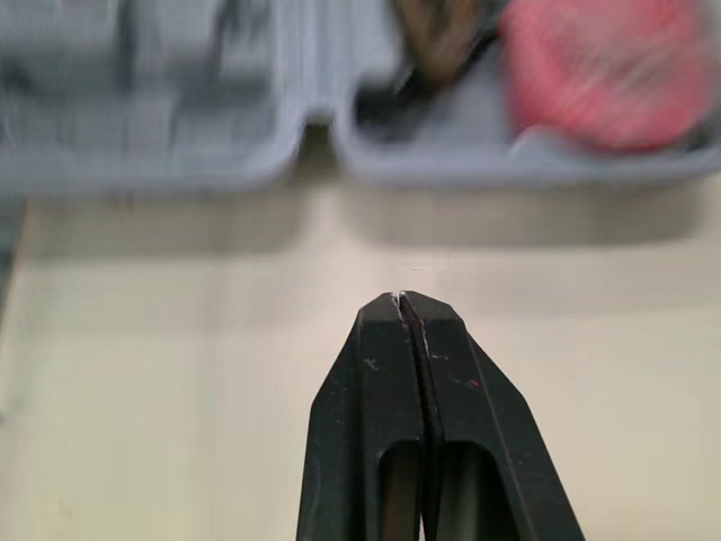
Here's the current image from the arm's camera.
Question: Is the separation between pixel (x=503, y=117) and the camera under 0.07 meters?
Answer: No.

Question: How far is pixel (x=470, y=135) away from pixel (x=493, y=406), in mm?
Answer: Approximately 92 millimeters.

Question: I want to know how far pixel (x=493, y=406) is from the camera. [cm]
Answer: Approximately 6.2 centimeters.

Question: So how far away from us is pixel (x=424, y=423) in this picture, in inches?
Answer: Approximately 2.4 inches.

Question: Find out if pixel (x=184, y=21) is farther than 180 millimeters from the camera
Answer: No.

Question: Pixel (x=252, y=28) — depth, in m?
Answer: Approximately 0.123 meters.

